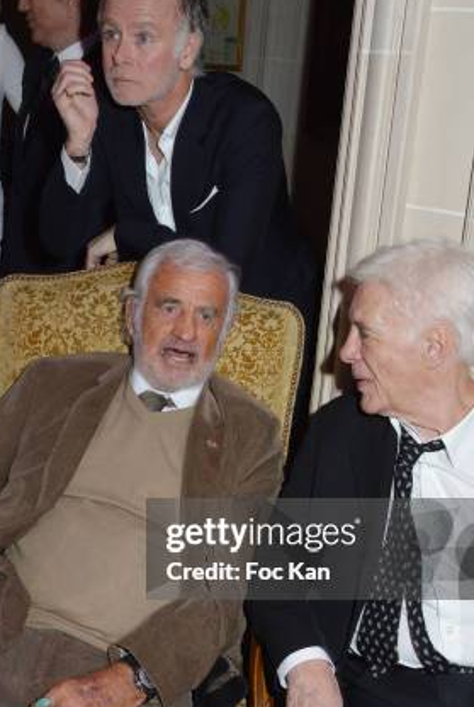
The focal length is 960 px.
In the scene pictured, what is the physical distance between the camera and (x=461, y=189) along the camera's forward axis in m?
1.95

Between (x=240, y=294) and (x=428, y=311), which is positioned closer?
(x=428, y=311)

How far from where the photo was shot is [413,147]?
1.98 meters

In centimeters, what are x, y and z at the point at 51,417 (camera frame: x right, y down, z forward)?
(-37, 13, 192)

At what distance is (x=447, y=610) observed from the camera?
5.44 ft

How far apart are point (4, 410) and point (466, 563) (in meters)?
0.94

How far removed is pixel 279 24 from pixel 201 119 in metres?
2.74

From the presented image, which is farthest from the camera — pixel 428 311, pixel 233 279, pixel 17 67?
pixel 17 67

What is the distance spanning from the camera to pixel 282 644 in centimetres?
171

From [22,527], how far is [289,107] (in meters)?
3.34

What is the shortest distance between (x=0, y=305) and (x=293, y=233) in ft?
2.40

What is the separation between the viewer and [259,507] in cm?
188

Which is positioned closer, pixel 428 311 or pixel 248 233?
pixel 428 311

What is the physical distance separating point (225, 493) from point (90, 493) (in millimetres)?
266

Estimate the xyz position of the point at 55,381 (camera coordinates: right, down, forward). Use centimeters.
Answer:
(-37, 6, 196)

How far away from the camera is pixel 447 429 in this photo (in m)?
1.72

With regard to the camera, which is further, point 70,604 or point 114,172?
point 114,172

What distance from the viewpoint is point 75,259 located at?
2.44m

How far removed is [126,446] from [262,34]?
329 centimetres

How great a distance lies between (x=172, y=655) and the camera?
1.68 metres

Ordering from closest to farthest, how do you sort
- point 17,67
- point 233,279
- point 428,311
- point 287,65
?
point 428,311 < point 233,279 < point 17,67 < point 287,65

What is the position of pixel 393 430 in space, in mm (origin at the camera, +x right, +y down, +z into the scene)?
(289, 143, 1780)

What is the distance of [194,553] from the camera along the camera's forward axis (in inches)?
72.3
